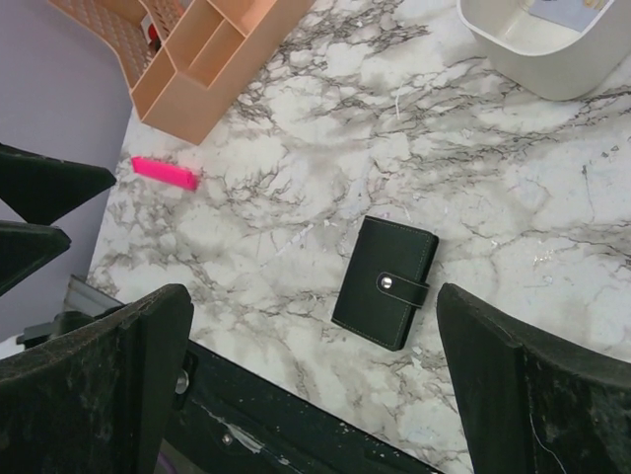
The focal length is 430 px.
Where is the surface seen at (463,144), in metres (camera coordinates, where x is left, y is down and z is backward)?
(-0.129, -0.080, -0.367)

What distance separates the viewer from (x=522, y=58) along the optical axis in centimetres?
28.0

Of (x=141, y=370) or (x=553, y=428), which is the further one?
(x=141, y=370)

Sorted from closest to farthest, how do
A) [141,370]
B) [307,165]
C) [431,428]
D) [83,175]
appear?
[141,370], [83,175], [431,428], [307,165]

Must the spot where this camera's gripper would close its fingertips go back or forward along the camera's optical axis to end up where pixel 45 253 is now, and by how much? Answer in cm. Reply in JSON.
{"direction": "forward", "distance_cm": 7.8}

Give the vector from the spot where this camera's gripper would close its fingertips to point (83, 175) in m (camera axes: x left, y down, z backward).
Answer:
(0.164, -0.064, -0.158)

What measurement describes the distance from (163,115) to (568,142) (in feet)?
1.48

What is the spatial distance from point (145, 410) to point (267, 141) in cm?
43.9

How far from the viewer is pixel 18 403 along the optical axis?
6.9 centimetres

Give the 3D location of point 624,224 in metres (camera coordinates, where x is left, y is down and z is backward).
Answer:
(-0.212, -0.008, -0.285)

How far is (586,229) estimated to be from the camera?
0.979ft

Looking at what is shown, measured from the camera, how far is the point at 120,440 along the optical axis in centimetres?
10.1

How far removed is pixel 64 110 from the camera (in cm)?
70.8

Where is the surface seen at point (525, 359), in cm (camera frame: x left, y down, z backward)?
(-4.1, 2.4, -8.2)

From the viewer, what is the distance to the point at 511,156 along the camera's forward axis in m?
0.34

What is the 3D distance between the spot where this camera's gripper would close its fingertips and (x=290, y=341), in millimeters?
309

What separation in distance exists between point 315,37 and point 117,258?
0.46m

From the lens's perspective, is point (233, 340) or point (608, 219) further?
point (233, 340)

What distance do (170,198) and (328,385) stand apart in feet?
1.22

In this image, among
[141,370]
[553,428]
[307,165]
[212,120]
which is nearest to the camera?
[553,428]

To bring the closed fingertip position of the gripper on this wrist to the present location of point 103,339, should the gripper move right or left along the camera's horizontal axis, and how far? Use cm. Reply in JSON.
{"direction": "left", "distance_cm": 4.6}

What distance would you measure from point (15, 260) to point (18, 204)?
11.3 cm

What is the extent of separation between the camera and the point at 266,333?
0.47 m

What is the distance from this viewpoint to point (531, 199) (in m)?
0.33

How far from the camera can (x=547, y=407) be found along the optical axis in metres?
0.07

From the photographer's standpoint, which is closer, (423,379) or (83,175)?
(83,175)

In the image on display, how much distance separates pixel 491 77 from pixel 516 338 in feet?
1.09
